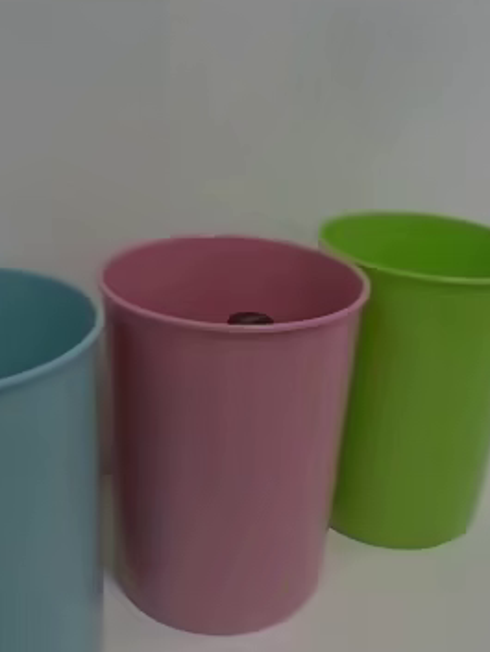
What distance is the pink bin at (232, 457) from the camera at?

407 mm from the camera.

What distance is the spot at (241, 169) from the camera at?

575 mm from the camera.

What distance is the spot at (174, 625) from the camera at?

468 mm from the camera.

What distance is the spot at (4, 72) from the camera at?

463 mm from the camera.

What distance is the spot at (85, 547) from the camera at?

392 mm from the camera.

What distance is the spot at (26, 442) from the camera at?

326 mm from the camera.

